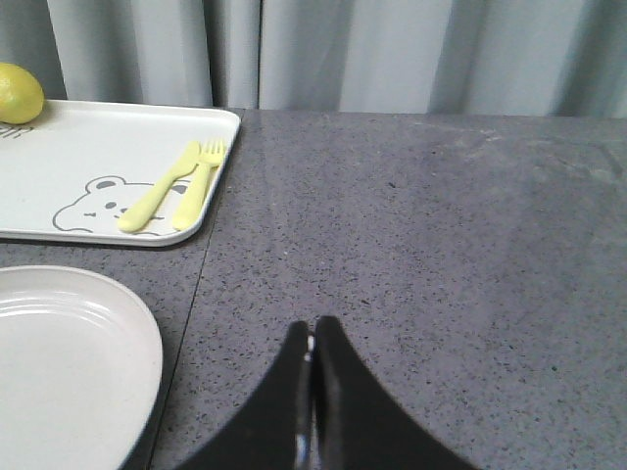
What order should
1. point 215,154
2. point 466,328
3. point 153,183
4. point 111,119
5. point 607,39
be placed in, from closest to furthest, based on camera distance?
point 466,328
point 153,183
point 215,154
point 111,119
point 607,39

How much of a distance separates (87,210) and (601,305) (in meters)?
0.425

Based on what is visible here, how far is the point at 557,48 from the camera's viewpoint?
0.624 metres

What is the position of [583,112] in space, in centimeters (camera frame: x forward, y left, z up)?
(69.6, -39.0, 16.0)

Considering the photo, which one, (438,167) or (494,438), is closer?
(494,438)

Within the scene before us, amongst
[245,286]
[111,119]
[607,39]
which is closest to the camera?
[245,286]

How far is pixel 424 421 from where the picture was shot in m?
0.277

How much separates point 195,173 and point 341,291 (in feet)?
0.670

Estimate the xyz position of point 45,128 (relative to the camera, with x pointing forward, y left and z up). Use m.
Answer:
(0.560, 0.305, 0.109)

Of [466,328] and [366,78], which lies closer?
[466,328]

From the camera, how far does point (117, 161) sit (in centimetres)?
50.4

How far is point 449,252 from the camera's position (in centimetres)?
40.9

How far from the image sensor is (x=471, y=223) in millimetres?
445

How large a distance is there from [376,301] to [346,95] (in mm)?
397

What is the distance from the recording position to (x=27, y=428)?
26.3cm

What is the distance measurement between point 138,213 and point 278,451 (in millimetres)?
383

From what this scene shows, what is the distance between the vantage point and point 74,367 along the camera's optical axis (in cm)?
29.7

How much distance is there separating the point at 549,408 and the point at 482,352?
0.162 ft

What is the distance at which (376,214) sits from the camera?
1.479 ft

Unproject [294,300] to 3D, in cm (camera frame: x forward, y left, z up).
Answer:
(35.3, 1.2, -5.6)

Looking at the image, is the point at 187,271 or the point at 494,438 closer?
the point at 494,438

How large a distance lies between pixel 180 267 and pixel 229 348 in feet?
0.301

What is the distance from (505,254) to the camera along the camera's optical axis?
41.0 cm
